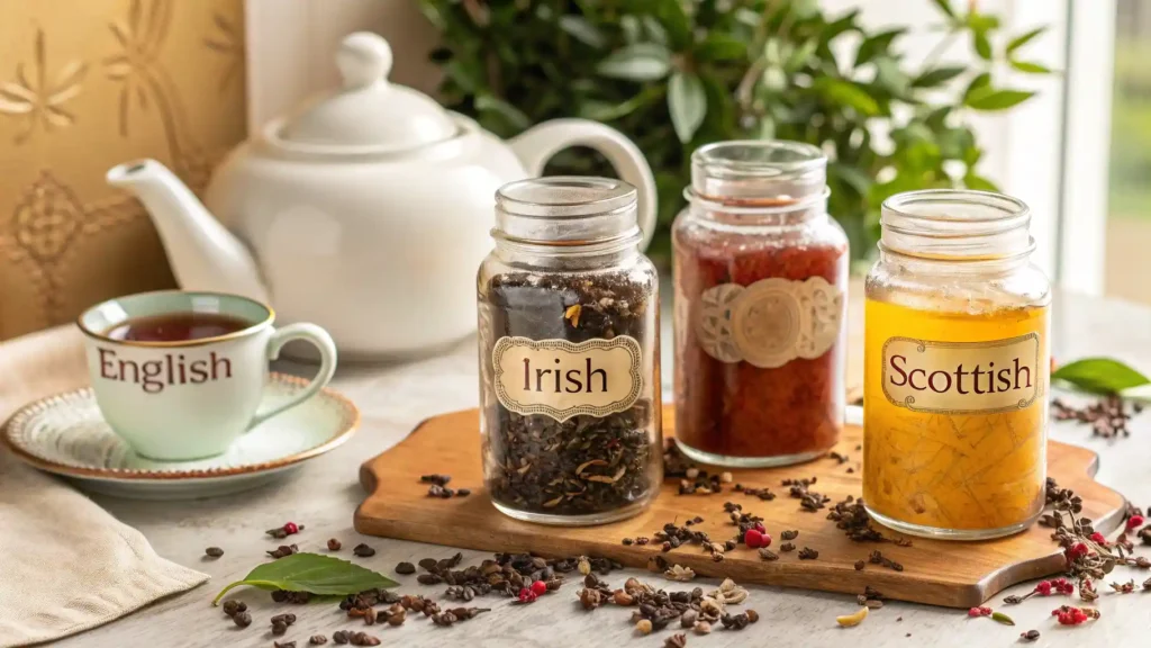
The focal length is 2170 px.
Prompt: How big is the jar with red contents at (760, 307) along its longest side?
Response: approximately 0.134 m

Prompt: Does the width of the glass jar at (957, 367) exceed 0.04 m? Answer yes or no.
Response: yes

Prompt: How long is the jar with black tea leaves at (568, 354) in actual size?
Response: approximately 0.132 m

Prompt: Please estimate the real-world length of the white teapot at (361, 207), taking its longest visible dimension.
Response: approximately 0.231 m

